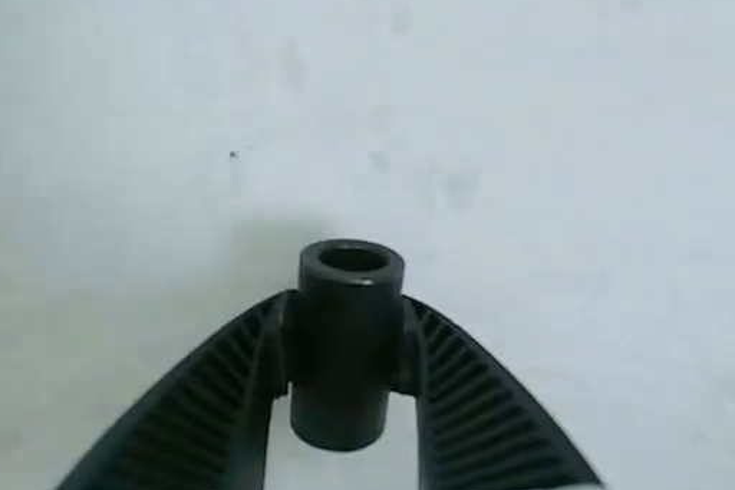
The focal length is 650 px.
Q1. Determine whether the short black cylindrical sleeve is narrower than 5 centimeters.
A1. yes

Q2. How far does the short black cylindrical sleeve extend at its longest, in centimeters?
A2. about 4.2 centimeters

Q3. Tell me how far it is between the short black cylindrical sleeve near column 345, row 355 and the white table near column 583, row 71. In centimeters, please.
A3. about 8.4 centimeters

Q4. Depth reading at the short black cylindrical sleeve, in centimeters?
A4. about 12.3 centimeters

